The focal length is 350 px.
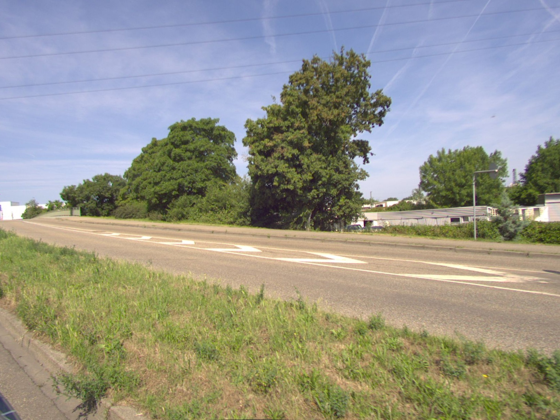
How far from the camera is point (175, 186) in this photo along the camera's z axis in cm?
3136

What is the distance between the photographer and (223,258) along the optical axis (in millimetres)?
9568

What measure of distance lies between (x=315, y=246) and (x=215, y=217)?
13.7m

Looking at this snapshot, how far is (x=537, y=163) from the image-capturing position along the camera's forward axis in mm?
75668

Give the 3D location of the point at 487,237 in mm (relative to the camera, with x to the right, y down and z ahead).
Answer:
(8674, 1109, 15323)

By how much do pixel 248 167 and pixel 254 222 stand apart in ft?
12.4

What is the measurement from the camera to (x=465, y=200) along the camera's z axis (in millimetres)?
47221

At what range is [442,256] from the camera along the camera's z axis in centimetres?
1107

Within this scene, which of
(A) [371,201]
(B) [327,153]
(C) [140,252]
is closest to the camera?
(C) [140,252]

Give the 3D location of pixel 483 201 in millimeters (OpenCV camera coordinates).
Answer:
(26072, -1033, 46884)

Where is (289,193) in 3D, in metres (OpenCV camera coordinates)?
(0.53, -0.97, 20.67)

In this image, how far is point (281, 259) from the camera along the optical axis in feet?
30.7

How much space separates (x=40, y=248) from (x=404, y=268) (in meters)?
9.65

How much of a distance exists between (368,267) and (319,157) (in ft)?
39.7

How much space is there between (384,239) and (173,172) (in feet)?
75.1

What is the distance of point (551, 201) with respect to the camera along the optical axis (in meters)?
46.9

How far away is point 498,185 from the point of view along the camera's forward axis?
46.3m

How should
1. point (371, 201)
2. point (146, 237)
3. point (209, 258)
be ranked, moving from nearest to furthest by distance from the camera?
point (209, 258), point (146, 237), point (371, 201)

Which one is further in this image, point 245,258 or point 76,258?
point 245,258

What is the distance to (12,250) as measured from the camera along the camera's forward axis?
945 centimetres

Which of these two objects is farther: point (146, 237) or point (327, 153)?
point (327, 153)

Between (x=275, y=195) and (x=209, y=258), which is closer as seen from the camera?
(x=209, y=258)

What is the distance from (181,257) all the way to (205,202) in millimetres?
17721
